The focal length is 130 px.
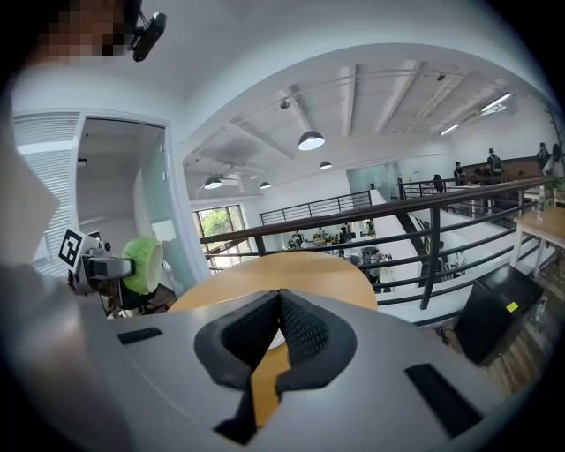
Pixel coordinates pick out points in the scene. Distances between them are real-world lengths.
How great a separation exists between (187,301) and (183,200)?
1.06 m

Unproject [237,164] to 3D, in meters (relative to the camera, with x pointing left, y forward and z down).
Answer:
(1.845, 5.089, -2.360)

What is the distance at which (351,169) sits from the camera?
5.77 m

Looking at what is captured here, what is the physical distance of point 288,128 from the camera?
12.814 feet

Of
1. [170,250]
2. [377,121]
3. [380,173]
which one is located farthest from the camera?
[380,173]

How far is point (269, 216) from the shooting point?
23.249 ft

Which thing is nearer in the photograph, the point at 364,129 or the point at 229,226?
the point at 364,129

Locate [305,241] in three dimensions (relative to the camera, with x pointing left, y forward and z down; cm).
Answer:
(-112.6, 665.3, 99.0)

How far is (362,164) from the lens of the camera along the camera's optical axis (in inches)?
211.56

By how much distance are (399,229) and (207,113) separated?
4541 millimetres

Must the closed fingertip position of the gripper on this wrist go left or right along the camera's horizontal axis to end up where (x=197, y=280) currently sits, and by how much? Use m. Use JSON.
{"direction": "left", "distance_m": 0.885}

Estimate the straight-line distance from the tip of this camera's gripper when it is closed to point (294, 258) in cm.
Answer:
81.3

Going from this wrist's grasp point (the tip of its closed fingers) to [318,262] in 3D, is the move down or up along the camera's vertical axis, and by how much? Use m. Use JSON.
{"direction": "down", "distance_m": 0.183}

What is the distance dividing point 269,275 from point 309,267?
8.97 inches

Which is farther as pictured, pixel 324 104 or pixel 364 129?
pixel 364 129

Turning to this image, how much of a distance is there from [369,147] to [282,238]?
6.10m

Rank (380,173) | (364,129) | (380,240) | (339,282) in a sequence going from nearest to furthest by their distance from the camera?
(339,282) < (380,240) < (364,129) < (380,173)

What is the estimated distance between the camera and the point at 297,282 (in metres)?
0.60

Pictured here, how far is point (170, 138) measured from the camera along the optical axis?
1081 mm

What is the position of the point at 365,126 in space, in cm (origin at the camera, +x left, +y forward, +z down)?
(-337.5, 427.0, -391.5)

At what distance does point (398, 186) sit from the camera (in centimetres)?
489.7

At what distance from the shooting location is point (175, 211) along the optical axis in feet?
3.68

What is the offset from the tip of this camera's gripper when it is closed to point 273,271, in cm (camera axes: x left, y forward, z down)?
(5.0, 66.2, 24.4)

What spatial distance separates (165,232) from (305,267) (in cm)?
156.2

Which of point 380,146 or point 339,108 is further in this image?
point 380,146

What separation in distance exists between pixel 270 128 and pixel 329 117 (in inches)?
82.78

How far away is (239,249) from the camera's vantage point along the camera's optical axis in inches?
251.04
